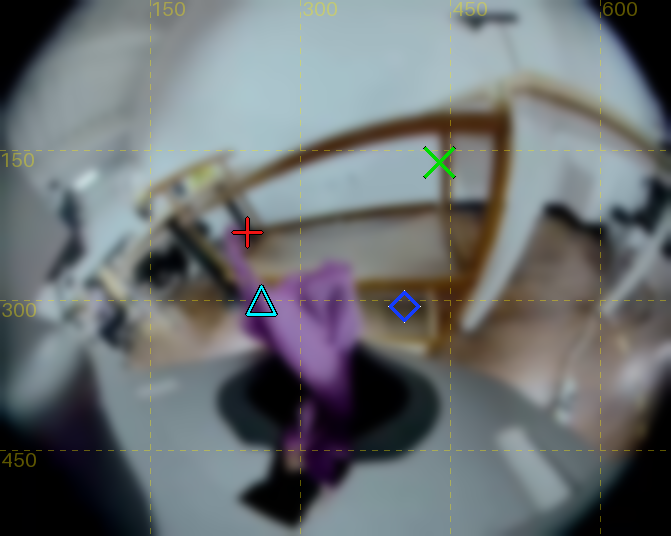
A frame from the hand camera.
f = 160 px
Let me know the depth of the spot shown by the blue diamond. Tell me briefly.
Looks like 63.1cm.
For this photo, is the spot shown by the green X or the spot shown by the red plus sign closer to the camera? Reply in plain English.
The spot shown by the green X, by the look of it.
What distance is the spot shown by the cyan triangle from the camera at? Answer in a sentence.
The camera is 5.8cm from the spot shown by the cyan triangle.
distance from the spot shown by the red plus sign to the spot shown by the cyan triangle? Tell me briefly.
About 116.1cm.
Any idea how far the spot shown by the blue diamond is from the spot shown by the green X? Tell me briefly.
Close to 87.2cm.
